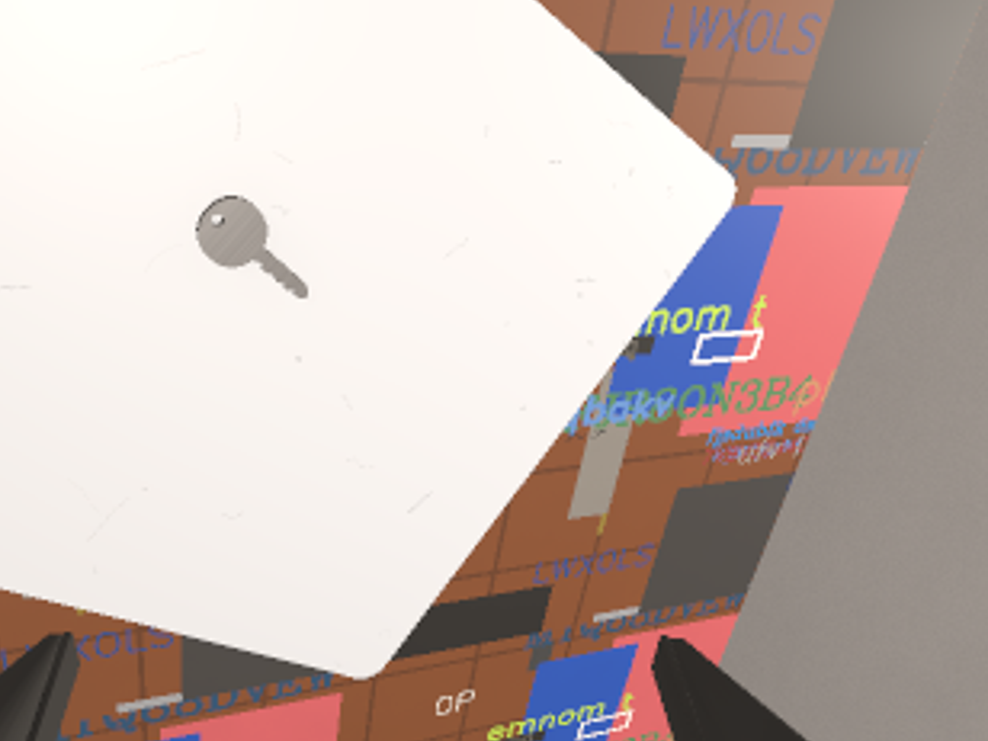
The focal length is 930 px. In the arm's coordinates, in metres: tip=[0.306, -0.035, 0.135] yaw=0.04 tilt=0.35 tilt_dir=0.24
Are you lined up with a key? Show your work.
Key: at (242, 242)
Spot straight below the gripper: (168, 249)
Error right in the image ≈ 0.023 m
Error up in the image ≈ 0.000 m
Image right, in the arm's axes = (cos(yaw), sin(yaw)) = (cos(0.04), sin(0.04)) = (0.999, 0.040)
Image up, in the arm's axes = (-sin(yaw), cos(yaw)) = (-0.040, 0.999)
Move = error right × image right + error up × image up = 0.023 × (0.999, 0.040) + 0.000 × (-0.040, 0.999) = (0.023, 0.001) m
Goal = tip + move = (0.306, -0.035) + (0.023, 0.001) = (0.329, -0.034) m
Distance to move = √(0.023² + 0.001²) = 0.023 m
Lined up (within 0.02 m)? 0.023 ≥ 0.02, so no
